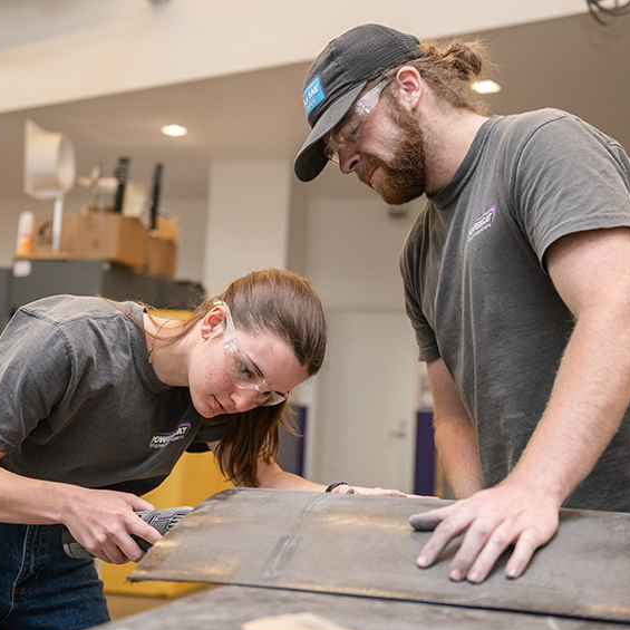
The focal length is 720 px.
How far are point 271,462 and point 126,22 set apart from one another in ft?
11.4

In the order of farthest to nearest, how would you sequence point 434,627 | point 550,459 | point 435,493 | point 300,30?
point 435,493
point 300,30
point 550,459
point 434,627

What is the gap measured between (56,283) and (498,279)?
308 cm

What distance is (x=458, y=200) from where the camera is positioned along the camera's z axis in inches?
48.6

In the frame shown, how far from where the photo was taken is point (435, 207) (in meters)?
1.31

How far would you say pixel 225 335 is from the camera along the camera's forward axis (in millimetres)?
1213

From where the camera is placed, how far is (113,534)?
999 mm

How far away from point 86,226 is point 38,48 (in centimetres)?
140

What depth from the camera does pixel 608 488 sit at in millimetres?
1057

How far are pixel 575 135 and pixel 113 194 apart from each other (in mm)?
3539

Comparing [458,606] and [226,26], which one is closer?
[458,606]

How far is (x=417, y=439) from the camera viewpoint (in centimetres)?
604

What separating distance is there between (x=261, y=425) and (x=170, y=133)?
3876mm

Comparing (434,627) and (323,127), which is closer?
(434,627)

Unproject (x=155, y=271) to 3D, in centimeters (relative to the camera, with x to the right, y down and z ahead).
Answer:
(-93, -25, 420)

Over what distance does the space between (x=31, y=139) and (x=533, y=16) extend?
252cm

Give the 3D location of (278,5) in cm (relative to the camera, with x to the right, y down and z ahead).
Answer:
(-19, -162, 376)

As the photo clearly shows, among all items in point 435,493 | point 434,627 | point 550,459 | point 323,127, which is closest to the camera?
point 434,627

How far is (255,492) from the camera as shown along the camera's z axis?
100cm

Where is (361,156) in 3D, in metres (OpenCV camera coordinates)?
(0.08, -0.29, 1.30)

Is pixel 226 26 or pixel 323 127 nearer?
pixel 323 127

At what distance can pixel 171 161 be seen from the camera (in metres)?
5.51

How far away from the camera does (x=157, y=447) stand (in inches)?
50.9
